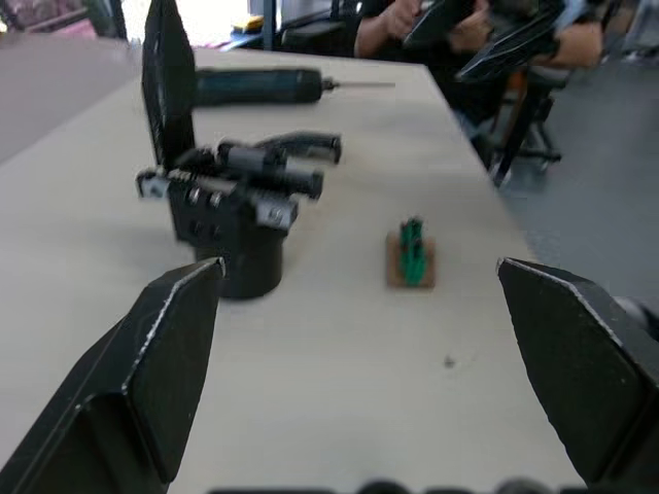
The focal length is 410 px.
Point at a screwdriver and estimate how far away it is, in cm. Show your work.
Position in the image: (289, 86)
Endpoints: (294, 68), (294, 103)
Size in the image = 103 - 68 = 35 px
Physical size ≈ 3.6 cm
Depth = focal length · physical size / size in the image = 410 · 3.6 / 35 = 42.2 cm
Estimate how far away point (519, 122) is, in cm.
102.6
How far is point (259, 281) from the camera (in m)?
0.208
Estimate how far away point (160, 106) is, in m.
0.175
